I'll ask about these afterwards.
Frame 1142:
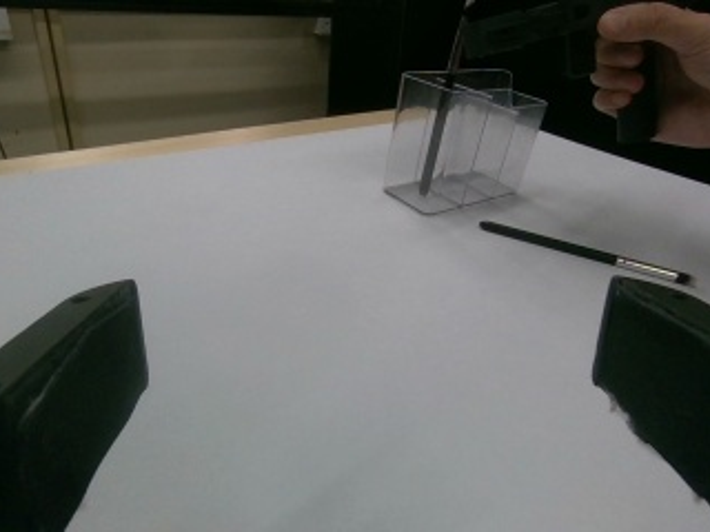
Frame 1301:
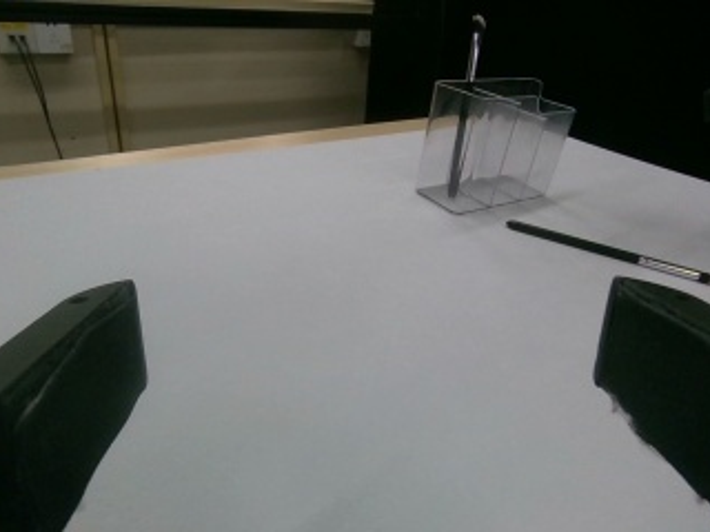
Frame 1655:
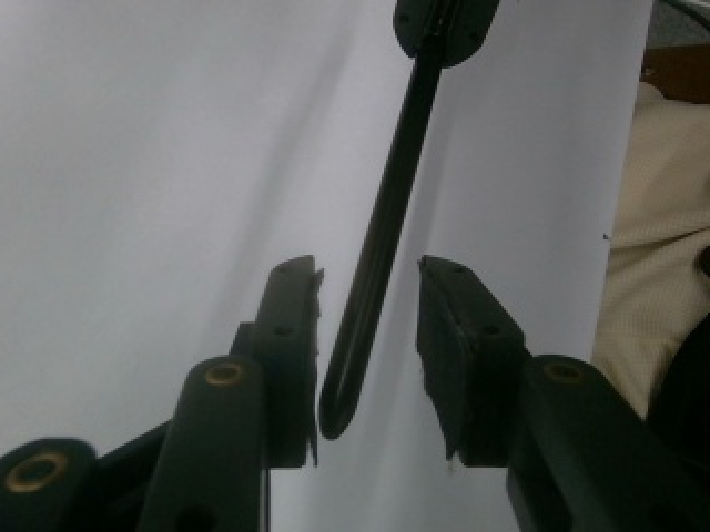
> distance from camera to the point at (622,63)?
0.212m
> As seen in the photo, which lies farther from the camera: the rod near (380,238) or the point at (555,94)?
The point at (555,94)
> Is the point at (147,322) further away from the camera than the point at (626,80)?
No
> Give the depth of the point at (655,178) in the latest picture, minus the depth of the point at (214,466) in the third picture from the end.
0.107m
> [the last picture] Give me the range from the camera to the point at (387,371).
0.165m
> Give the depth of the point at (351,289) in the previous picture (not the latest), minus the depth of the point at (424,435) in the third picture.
0.150m
